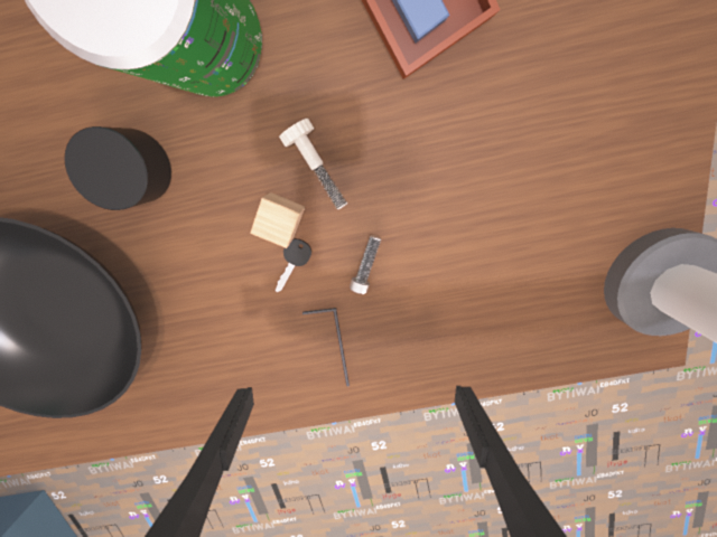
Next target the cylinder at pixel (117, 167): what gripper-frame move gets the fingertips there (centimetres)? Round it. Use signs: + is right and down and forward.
(-16, -10, 10)

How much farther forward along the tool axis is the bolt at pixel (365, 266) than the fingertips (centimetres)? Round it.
12

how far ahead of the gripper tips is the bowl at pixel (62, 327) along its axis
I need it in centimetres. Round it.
14

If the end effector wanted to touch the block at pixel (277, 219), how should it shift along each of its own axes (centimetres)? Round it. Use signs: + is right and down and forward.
(-6, -7, 11)

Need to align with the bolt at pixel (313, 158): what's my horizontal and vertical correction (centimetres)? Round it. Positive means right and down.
(-3, -11)

